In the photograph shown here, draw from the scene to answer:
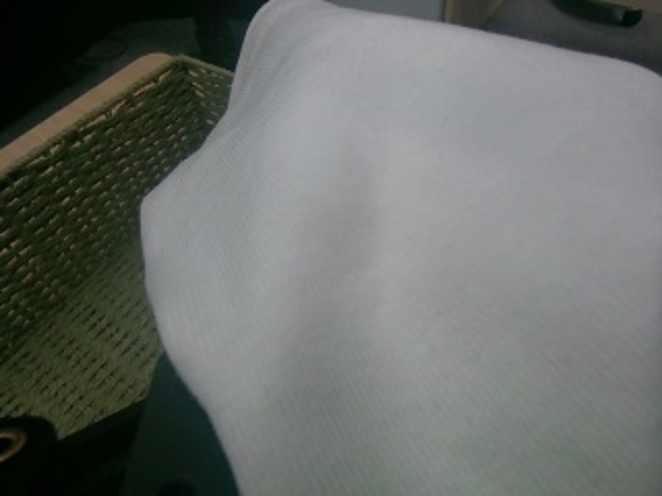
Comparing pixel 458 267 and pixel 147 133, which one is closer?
pixel 458 267

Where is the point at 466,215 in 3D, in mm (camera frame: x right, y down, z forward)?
(20, -5, 64)

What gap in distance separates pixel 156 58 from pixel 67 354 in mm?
411

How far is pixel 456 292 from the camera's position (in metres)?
0.06

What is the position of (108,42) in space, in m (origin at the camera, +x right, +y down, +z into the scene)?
(-0.819, -0.762, 1.701)

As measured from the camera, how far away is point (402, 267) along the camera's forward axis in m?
0.06

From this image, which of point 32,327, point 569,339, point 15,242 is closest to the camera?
point 569,339

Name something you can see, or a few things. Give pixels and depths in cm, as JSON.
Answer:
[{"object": "cloth", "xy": [437, 257], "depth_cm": 6.3}, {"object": "green basket", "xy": [34, 249], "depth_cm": 33.4}]

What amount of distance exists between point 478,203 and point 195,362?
47mm

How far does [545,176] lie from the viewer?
6.4cm

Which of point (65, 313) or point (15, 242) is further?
point (65, 313)

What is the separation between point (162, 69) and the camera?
36.6 cm

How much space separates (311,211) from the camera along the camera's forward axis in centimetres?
6.5

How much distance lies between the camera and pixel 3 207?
1.003 ft

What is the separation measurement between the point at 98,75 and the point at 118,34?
25.5 cm

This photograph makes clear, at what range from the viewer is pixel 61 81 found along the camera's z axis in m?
1.57

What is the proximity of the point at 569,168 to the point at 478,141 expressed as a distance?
0.54 inches

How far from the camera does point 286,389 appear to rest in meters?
0.06
